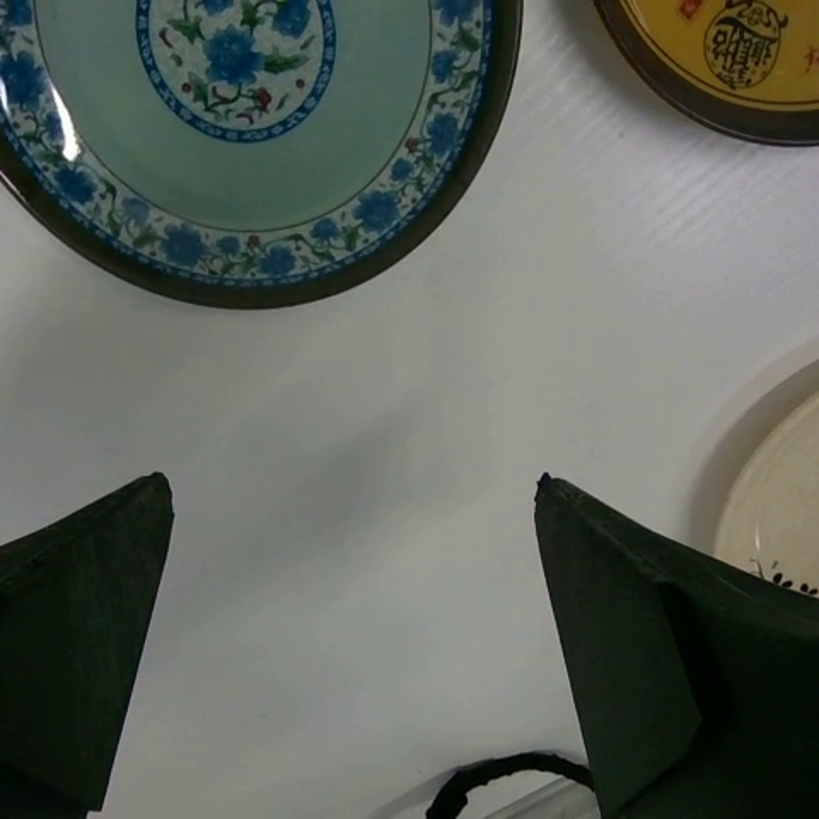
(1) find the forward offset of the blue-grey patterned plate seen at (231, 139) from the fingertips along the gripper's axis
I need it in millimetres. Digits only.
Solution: 103
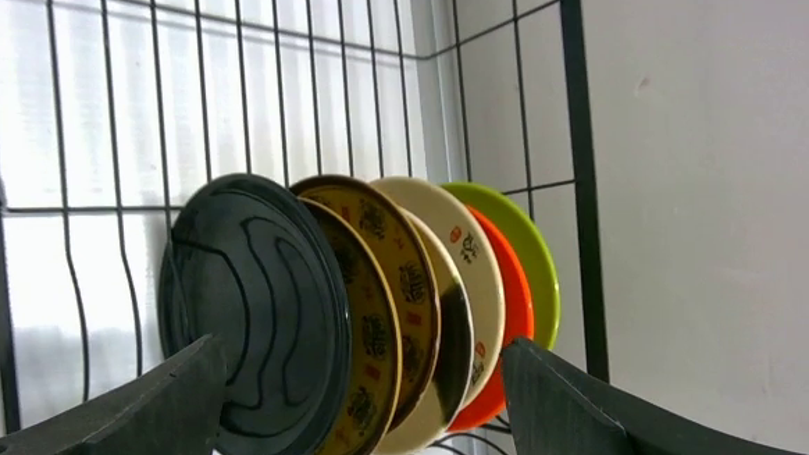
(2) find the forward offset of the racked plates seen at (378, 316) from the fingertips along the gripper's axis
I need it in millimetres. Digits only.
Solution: 76
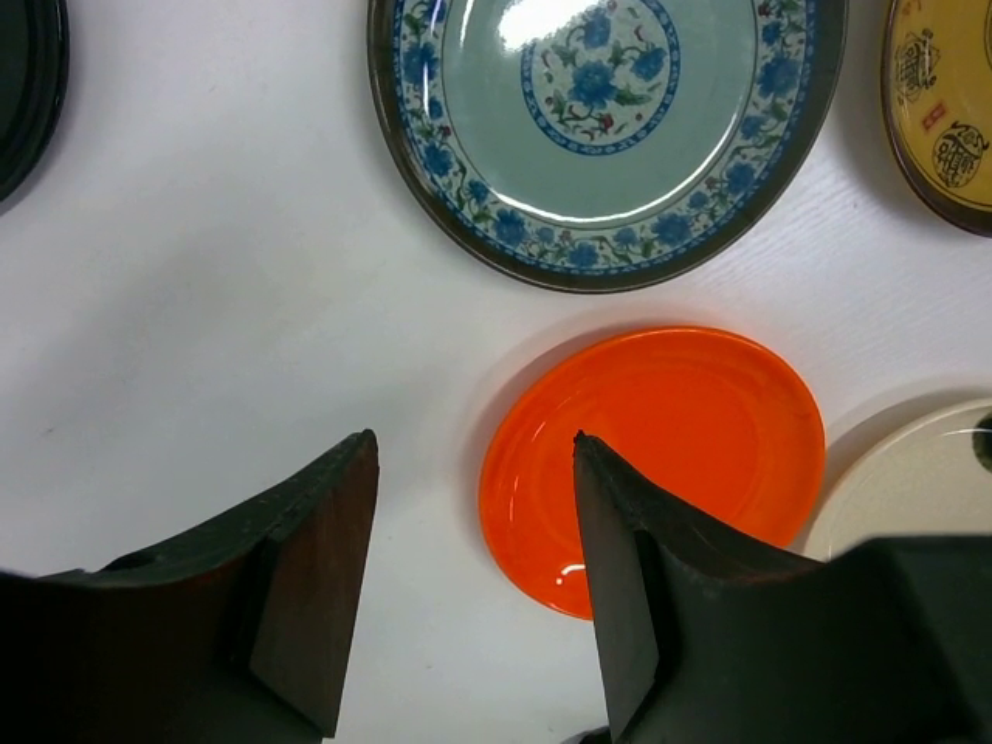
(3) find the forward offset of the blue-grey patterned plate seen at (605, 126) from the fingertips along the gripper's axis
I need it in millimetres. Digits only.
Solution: 117
